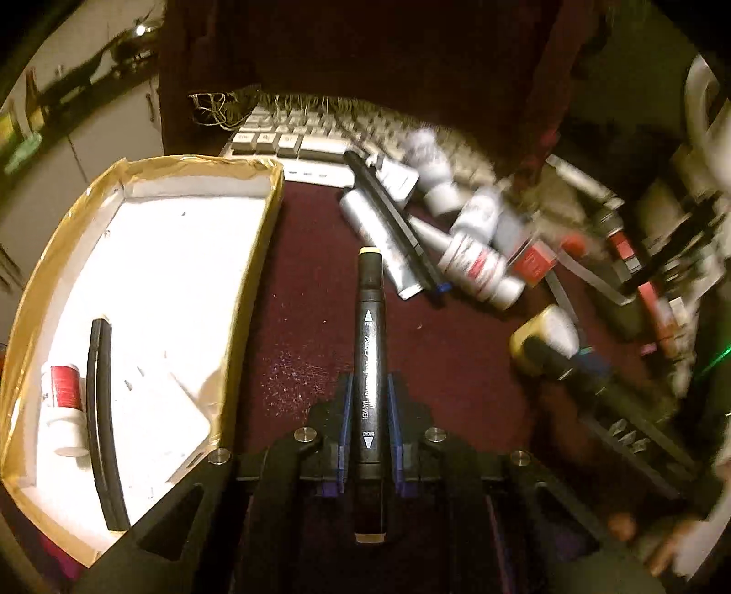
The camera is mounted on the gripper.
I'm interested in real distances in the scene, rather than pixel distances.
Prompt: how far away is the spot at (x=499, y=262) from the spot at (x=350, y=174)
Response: 167 mm

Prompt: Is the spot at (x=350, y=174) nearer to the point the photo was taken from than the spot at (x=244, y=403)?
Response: no

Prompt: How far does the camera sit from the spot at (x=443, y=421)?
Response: 162 mm

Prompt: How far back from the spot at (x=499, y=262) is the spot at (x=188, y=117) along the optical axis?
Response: 39 mm

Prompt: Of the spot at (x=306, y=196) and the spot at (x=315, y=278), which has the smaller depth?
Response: the spot at (x=315, y=278)

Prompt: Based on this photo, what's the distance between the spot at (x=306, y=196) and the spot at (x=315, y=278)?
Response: 93 mm

